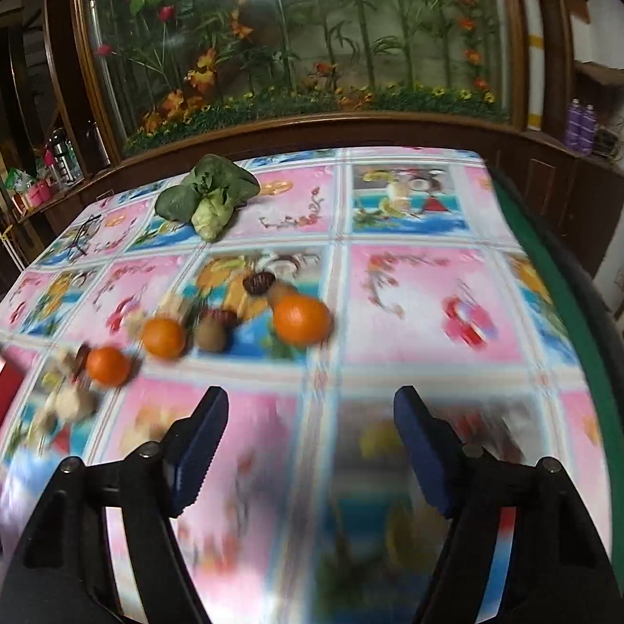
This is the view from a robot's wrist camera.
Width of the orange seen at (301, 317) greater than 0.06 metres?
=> no
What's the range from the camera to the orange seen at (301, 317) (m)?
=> 0.164 metres
